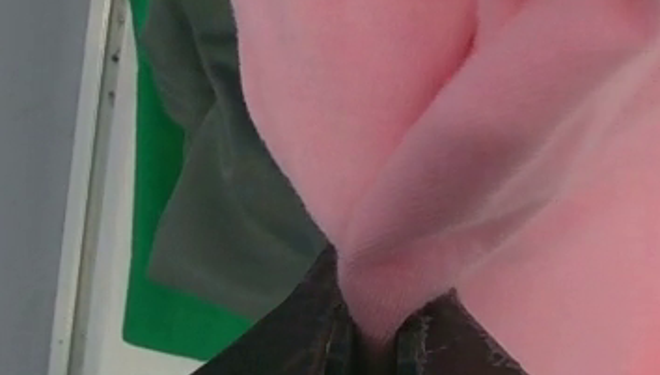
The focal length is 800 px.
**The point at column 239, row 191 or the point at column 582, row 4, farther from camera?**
The point at column 239, row 191

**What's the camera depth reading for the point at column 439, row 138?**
9.9 cm

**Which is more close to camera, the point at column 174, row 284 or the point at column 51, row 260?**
The point at column 174, row 284

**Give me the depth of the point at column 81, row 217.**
39.4 cm

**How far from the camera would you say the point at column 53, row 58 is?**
37.8 cm

